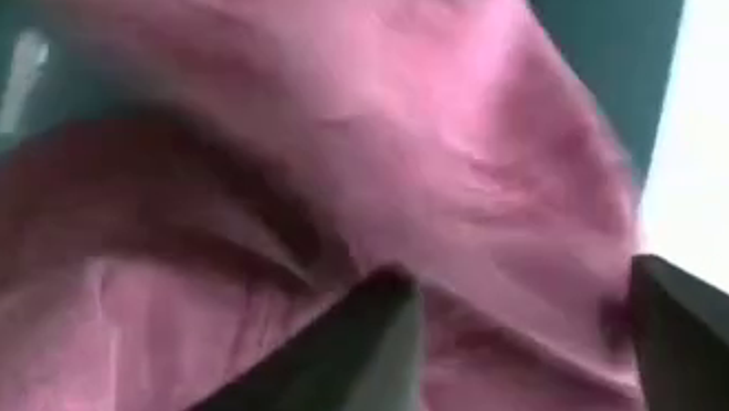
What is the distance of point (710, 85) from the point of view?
1450 millimetres

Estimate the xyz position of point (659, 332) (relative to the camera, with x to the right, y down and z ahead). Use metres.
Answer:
(0.037, 0.016, 0.088)

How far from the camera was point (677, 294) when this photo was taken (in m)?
0.085

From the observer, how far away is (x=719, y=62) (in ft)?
4.759

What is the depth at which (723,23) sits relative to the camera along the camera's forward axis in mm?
1443

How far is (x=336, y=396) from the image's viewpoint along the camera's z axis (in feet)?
0.219

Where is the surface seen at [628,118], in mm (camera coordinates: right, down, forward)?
(73, -24, 191)

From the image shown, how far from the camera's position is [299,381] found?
0.230 ft

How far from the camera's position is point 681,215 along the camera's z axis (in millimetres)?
1467

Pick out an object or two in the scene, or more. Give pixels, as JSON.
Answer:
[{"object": "pink hat", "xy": [259, 118]}]

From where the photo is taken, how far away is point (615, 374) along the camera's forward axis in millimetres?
103
